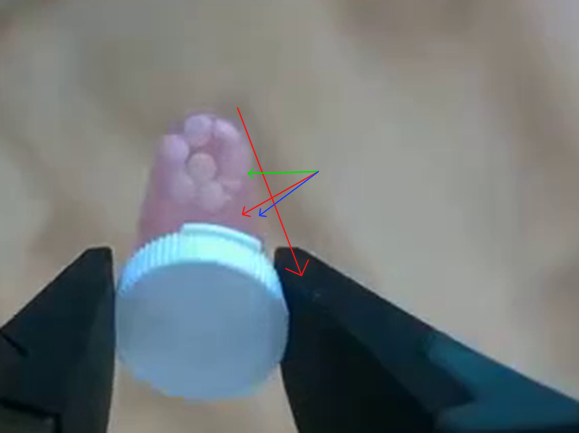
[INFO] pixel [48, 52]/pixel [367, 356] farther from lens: Pixel [48, 52].
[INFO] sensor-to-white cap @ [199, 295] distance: 96 millimetres.
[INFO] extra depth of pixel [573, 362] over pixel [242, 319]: 210 millimetres.
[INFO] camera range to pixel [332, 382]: 89 millimetres.
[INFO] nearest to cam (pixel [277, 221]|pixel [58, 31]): Pixel [58, 31].
